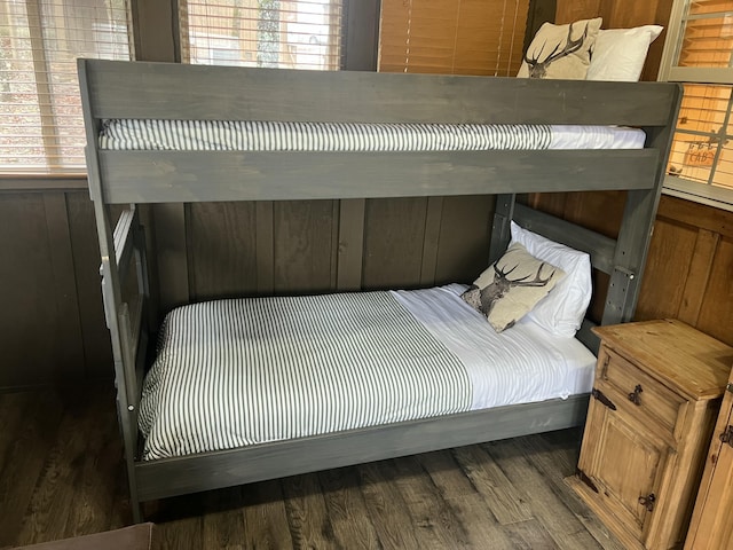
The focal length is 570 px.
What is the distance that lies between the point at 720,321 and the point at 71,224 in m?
2.63

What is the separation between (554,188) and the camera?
2006 millimetres

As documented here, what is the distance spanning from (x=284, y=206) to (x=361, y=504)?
1.37 m

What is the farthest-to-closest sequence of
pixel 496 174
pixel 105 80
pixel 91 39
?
pixel 91 39 > pixel 496 174 > pixel 105 80

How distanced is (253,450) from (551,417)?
46.7 inches

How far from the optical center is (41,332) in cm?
264

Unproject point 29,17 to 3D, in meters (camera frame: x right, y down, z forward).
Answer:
(-1.31, -1.00, 2.21)

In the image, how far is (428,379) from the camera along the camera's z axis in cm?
209

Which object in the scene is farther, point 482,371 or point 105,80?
point 482,371

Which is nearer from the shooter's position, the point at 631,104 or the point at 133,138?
the point at 133,138

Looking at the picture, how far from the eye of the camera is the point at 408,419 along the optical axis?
208 cm

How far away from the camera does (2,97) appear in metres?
2.28

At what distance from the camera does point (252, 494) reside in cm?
215

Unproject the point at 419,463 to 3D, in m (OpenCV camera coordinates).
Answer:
(0.22, 0.78, 2.35)

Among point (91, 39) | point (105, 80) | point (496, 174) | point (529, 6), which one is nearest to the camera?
point (105, 80)

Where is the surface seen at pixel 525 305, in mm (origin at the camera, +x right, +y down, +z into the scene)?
(683, 131, 2459)

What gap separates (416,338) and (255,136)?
111cm

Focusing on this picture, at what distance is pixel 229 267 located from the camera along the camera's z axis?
108 inches

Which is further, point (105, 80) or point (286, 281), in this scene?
point (286, 281)

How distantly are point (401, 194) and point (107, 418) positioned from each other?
1.69 m

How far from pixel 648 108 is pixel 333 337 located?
4.75ft

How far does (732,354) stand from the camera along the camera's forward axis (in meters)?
1.94

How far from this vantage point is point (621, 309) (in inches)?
92.4
